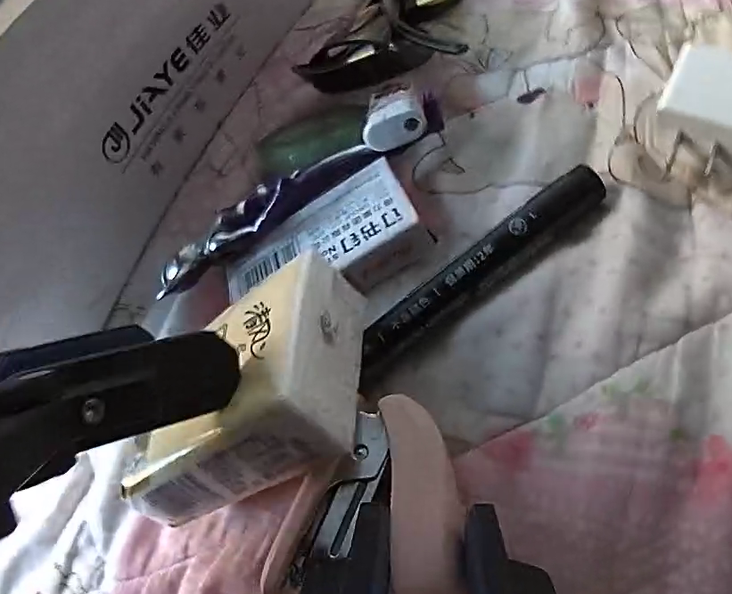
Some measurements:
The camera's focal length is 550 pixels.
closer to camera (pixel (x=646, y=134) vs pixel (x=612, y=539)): pixel (x=612, y=539)
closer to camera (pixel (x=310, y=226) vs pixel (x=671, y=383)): pixel (x=671, y=383)
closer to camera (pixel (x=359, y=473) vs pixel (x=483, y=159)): pixel (x=359, y=473)
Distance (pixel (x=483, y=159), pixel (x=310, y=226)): 0.065 metres
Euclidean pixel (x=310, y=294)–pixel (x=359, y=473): 0.045 metres
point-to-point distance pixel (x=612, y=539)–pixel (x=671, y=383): 0.043 metres
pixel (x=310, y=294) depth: 0.136 metres
